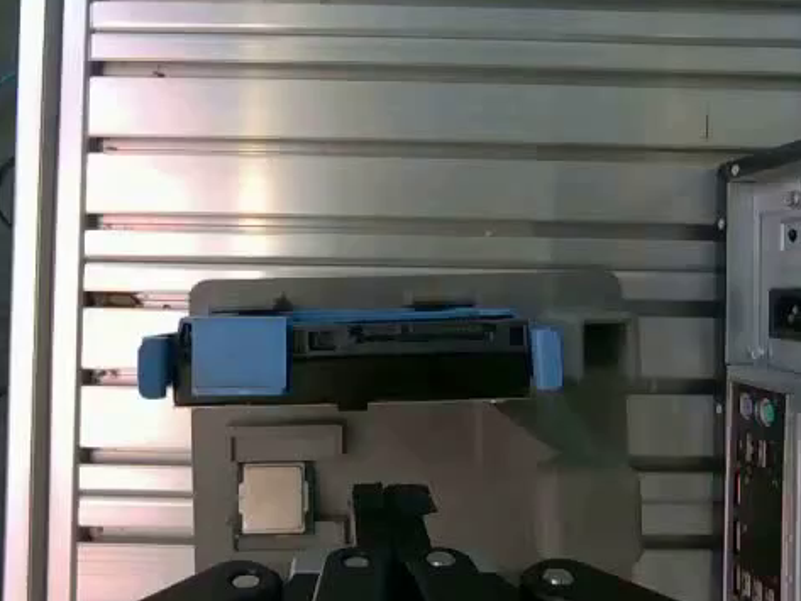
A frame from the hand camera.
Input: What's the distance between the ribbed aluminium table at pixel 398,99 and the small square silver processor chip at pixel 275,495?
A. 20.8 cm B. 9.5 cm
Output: A.
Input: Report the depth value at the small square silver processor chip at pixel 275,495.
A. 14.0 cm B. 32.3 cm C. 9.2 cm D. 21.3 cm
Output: B.
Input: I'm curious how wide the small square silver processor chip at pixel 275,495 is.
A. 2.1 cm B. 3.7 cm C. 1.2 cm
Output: B.
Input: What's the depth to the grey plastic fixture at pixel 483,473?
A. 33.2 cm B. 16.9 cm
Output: A.
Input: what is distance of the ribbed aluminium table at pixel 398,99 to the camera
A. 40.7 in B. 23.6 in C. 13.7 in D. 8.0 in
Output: C.
